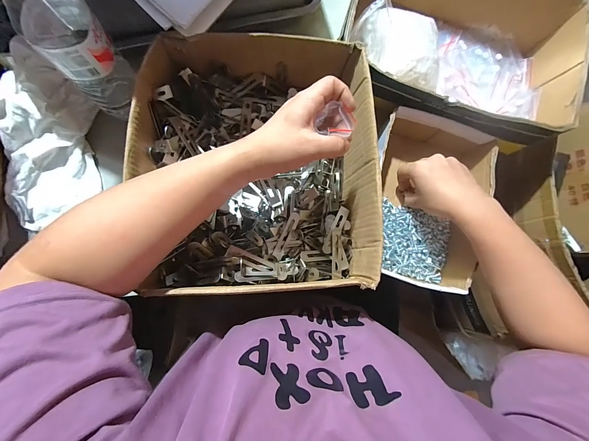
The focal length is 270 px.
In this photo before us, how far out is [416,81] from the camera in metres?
0.418

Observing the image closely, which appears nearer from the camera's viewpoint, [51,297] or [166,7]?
[51,297]

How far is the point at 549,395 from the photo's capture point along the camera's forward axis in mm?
244

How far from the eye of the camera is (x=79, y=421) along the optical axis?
0.163 metres

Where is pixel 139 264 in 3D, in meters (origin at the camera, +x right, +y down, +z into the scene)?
(-0.140, 0.040, 0.248)

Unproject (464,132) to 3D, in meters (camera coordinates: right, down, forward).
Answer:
(0.257, -0.133, 0.416)

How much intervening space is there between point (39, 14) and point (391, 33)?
1.372ft

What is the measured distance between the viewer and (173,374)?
24.1 cm

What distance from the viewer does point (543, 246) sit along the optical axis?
1.479 ft

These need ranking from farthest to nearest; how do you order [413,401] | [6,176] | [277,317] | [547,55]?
[547,55], [6,176], [277,317], [413,401]

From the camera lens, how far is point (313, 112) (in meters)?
0.263

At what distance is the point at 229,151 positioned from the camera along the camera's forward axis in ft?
0.847

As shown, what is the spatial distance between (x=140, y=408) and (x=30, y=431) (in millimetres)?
55

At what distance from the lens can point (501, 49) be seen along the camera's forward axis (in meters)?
0.498

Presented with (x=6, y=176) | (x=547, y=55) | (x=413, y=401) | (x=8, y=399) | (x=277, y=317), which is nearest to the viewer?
(x=8, y=399)

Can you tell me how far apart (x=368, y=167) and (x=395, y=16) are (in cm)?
22.9

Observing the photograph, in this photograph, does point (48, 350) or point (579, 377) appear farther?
point (579, 377)

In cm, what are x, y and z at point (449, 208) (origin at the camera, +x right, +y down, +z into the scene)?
(19.8, -1.5, 34.9)

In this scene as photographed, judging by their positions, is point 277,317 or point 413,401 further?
point 277,317

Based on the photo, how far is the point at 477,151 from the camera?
428 mm

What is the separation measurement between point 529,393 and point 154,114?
0.487m

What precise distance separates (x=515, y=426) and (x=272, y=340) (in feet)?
0.704

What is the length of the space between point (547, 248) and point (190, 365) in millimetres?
551
